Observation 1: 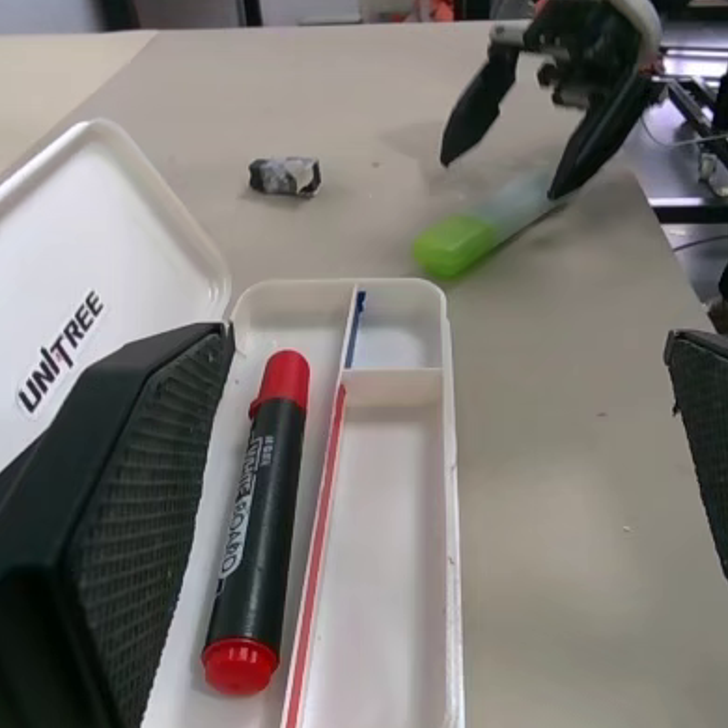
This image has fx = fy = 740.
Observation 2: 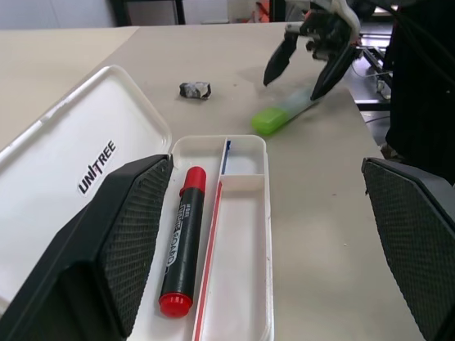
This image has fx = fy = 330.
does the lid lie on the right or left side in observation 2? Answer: left
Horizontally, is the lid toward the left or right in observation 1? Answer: left
